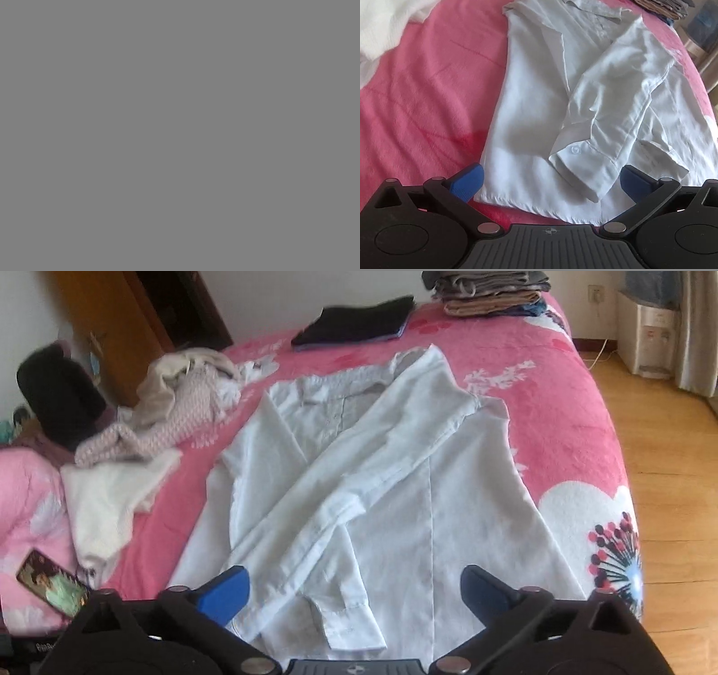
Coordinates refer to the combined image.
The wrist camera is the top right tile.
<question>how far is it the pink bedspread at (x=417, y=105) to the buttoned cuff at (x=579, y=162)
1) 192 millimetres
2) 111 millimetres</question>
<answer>1</answer>
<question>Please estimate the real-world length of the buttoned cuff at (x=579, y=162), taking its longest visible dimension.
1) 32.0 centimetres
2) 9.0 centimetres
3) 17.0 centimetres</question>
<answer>2</answer>
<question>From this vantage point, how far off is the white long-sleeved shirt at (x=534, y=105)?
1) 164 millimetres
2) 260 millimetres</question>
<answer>2</answer>
